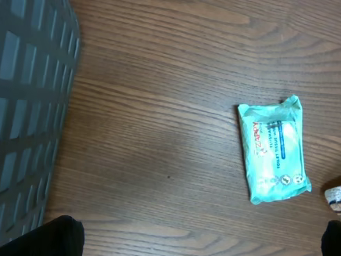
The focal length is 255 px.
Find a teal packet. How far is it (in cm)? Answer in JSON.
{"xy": [274, 149], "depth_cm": 30.8}
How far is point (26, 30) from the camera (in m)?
0.153
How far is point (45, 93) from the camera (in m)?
0.212
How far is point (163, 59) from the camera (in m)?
0.311
